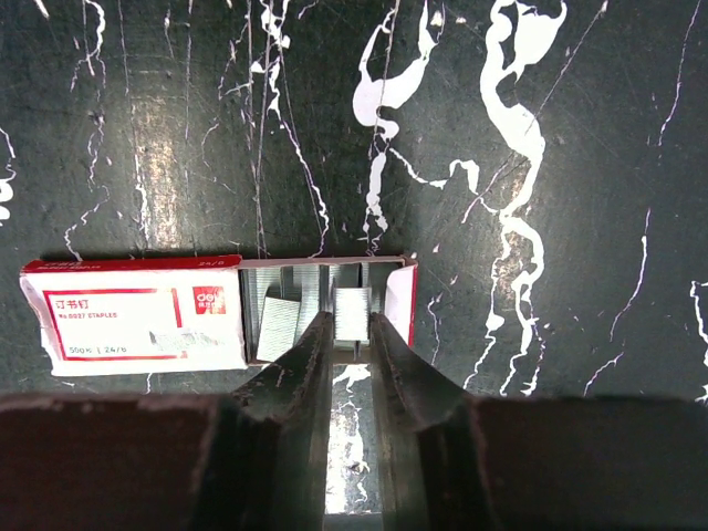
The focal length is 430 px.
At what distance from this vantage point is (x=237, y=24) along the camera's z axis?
0.124 m

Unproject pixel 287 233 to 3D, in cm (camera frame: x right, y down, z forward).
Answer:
(-2.4, -1.2, 14.8)

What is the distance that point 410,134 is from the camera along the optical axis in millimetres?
139

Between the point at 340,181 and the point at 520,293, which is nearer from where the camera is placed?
the point at 340,181

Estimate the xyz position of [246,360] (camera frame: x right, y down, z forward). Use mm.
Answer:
(-40, 32, 155)

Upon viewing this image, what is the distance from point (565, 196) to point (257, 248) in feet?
0.357

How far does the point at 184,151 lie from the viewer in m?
0.135

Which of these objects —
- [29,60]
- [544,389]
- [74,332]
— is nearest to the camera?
[29,60]

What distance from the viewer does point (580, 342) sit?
17.4 cm

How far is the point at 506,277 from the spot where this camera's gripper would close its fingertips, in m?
0.060

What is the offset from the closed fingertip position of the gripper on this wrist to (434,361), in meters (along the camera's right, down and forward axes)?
(0.032, 0.017, 0.022)

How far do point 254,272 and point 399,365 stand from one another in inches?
2.78

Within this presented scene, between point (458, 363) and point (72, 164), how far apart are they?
15.2cm

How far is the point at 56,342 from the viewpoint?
14.5cm

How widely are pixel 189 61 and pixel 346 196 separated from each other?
0.062 metres

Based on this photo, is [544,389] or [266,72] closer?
[266,72]

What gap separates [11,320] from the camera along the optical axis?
15.1cm

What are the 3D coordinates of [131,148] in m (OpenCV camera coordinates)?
(-0.071, -0.038, 0.134)

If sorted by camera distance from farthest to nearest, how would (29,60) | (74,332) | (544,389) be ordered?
(544,389) > (74,332) > (29,60)

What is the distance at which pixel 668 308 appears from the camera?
0.561 ft

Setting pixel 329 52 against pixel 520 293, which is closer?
pixel 329 52

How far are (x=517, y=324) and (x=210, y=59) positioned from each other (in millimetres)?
141

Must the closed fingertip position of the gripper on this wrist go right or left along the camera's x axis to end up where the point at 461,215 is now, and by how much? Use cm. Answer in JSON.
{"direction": "right", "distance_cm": 3.8}

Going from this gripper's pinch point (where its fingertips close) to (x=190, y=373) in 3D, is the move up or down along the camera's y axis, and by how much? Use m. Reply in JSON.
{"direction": "down", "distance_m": 0.020}

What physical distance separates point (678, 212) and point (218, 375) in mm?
182

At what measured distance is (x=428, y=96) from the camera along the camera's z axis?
0.135 meters

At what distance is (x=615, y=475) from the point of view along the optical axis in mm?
31
